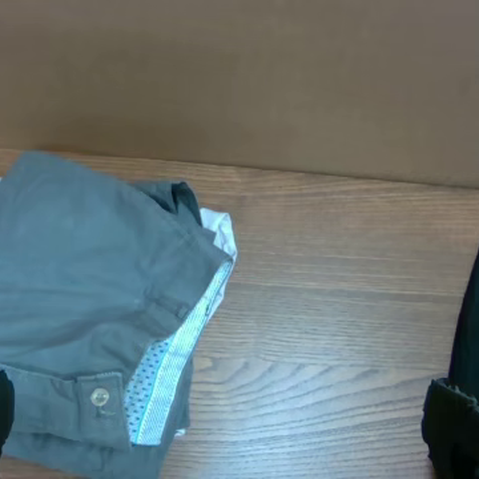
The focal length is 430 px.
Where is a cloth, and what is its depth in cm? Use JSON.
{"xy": [69, 278], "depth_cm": 40.6}
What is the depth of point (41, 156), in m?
0.457
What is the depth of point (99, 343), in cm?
36.9
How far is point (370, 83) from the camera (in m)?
0.437
